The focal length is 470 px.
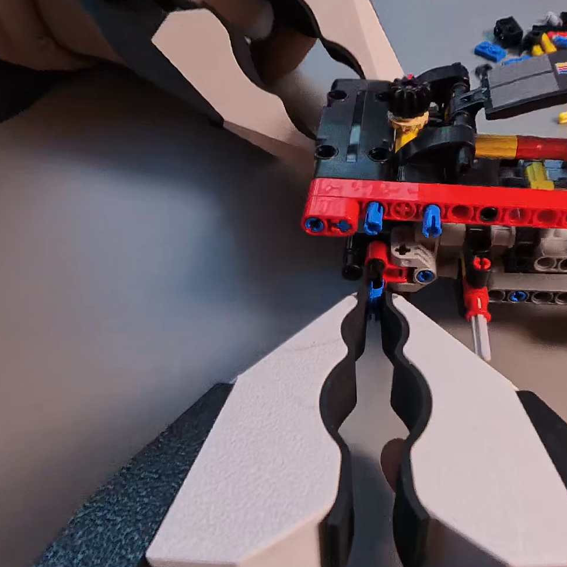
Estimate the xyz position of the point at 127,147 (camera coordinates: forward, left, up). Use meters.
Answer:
(0.290, 0.079, 0.070)

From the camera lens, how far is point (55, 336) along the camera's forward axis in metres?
0.22

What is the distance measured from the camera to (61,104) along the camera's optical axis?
1.081 feet

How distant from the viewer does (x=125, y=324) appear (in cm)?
21.8

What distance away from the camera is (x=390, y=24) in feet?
0.99

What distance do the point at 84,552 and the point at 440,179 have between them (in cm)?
12.8

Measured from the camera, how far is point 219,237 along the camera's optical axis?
234 millimetres

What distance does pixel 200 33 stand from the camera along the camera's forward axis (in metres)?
0.20

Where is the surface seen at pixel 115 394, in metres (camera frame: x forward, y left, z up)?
(0.198, 0.063, -0.046)

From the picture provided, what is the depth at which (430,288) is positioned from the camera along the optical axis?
0.618ft

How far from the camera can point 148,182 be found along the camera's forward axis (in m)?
0.27

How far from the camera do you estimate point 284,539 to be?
6.3cm

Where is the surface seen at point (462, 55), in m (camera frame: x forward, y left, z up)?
(0.271, -0.105, 0.128)
